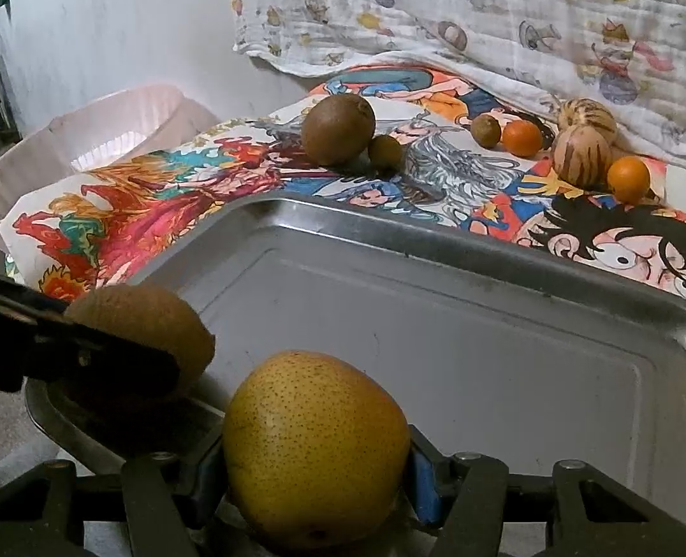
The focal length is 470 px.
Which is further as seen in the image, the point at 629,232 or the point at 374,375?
the point at 629,232

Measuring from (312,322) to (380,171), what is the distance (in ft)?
0.572

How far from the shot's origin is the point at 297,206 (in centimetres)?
29.6

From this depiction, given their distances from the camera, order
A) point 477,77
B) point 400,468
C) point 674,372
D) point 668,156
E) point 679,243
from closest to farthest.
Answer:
point 400,468 < point 674,372 < point 679,243 < point 668,156 < point 477,77

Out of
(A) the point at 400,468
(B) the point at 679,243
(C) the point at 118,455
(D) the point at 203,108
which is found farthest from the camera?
(D) the point at 203,108

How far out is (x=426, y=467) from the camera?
0.103 meters

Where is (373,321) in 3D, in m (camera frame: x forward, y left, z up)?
(0.227, -0.015, -0.020)

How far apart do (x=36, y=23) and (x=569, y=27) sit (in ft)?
6.893

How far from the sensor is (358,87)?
503 millimetres

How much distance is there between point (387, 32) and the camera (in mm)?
534

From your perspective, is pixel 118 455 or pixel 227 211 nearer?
pixel 118 455

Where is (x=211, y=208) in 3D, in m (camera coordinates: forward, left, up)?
(0.322, 0.091, 0.050)

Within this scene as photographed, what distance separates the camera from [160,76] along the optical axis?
1016 millimetres

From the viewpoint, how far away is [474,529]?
6.5 centimetres

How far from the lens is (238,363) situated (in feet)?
0.683

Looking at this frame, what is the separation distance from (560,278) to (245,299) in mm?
166

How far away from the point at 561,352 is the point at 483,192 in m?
0.155

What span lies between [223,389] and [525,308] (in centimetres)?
15.1

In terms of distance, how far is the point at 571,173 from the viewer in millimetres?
326

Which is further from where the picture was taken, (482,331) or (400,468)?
(482,331)

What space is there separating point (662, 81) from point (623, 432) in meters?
0.342

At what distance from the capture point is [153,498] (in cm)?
7.0

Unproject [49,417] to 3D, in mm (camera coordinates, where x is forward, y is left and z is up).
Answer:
(167, 123, -57)
